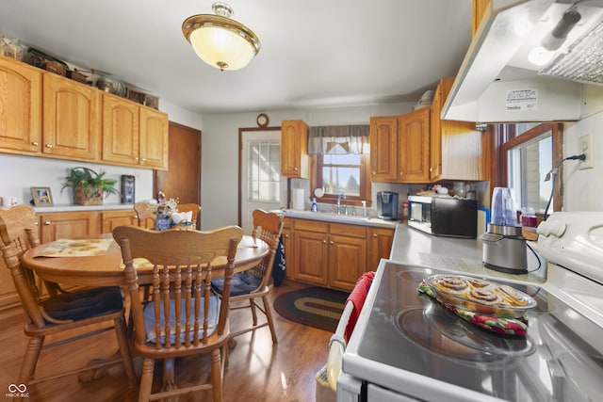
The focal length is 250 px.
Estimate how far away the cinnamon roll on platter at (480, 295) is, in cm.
63.9
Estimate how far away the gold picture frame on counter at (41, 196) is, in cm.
244.1
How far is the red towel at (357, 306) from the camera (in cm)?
69.9
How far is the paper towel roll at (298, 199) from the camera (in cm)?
356.4
